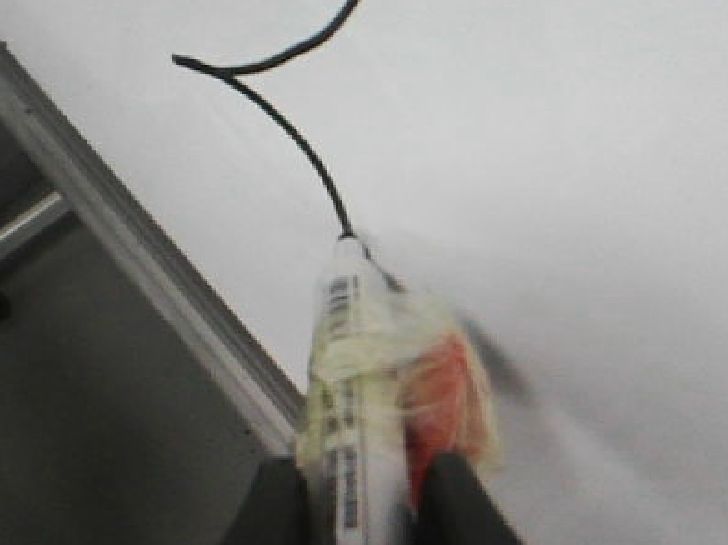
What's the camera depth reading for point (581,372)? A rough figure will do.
about 171 mm
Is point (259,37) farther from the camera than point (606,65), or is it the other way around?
point (259,37)
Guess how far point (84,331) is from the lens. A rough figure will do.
about 1300 mm
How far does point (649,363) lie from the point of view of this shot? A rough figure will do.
about 161 mm
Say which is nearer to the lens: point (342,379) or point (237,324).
point (342,379)
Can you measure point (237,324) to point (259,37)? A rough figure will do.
about 73 mm
